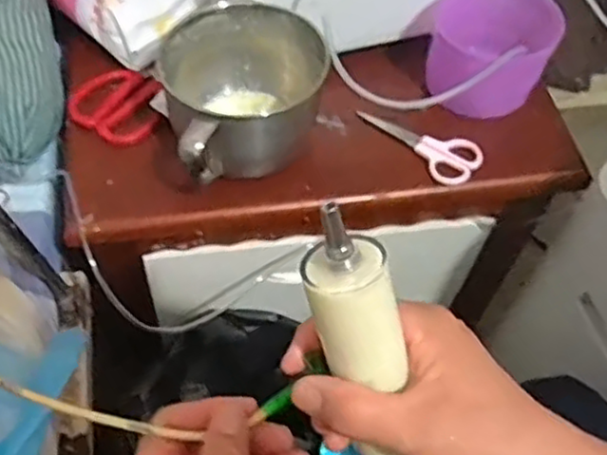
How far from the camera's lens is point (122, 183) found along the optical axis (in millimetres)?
615

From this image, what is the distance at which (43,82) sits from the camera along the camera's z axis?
2.185 feet

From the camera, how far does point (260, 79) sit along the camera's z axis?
2.205 ft

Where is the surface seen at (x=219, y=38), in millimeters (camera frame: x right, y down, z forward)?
(-78, -171, 632)

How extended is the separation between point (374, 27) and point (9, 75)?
36.0 centimetres

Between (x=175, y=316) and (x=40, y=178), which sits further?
(x=175, y=316)

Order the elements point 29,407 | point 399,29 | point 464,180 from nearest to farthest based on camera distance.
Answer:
1. point 29,407
2. point 464,180
3. point 399,29

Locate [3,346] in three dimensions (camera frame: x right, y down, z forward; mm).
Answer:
(-260, 103, 564)

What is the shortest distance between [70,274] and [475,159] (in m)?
0.41

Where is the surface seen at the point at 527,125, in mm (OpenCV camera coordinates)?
(193, -88, 651)

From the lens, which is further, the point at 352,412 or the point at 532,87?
the point at 532,87

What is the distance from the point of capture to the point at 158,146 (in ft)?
2.09

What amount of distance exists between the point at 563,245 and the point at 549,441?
406mm

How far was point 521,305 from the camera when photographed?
77.1 centimetres

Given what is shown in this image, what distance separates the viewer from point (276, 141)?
1.976ft

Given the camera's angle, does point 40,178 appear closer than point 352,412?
No

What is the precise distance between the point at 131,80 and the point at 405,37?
10.66 inches

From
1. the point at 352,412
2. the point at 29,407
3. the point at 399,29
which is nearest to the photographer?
the point at 352,412

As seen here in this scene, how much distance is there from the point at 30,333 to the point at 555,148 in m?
0.49

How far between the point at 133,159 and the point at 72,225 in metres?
0.09

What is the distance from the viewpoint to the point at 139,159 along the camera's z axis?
0.63 metres

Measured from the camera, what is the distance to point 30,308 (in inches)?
23.71

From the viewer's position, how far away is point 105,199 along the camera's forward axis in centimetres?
60.5
